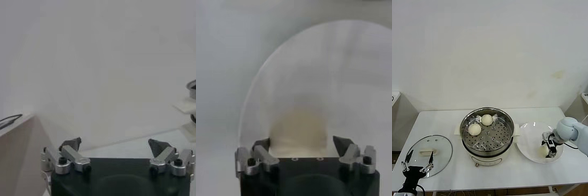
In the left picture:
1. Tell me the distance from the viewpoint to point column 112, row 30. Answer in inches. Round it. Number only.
26
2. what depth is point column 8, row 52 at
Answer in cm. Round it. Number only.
71
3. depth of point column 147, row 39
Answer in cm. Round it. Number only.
65
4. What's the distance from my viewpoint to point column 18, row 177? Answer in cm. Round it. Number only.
80
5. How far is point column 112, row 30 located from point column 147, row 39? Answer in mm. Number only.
138
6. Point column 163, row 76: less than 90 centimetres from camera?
Yes.
